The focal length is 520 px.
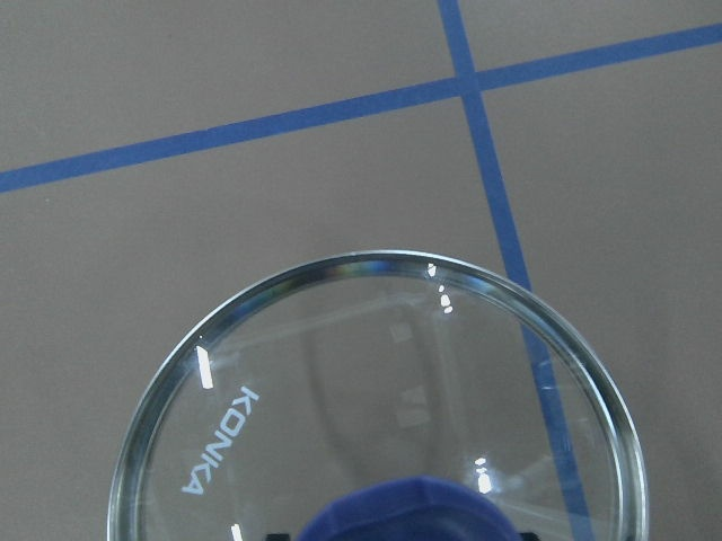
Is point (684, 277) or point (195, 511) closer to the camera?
point (195, 511)

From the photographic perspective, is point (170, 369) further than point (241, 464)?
No

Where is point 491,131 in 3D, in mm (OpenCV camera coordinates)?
(65, -71, 261)

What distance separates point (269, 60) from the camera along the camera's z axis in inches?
10.20

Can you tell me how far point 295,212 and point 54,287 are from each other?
12.0 centimetres

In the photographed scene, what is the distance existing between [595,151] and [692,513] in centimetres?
18.3

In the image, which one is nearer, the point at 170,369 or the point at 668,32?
the point at 170,369

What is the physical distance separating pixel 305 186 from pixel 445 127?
0.07 m

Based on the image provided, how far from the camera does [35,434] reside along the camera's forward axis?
9.65 inches

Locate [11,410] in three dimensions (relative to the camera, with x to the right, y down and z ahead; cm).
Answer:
(-16.4, 6.5, 24.5)

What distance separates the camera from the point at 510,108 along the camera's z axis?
0.26 metres

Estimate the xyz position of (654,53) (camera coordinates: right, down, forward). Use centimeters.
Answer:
(15.0, -11.2, 26.7)

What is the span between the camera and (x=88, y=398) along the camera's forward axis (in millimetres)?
247

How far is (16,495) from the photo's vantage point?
0.24 m

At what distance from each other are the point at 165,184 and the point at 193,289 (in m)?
0.05

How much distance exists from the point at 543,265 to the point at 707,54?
0.14 metres

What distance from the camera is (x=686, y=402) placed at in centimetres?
25.5

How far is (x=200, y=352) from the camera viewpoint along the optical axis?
0.19 metres

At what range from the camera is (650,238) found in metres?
0.26

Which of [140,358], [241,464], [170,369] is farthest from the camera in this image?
[140,358]

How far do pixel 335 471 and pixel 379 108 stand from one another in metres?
0.17

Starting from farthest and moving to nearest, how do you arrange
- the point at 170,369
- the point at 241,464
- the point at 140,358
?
the point at 140,358 → the point at 241,464 → the point at 170,369

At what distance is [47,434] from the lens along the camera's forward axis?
0.24m
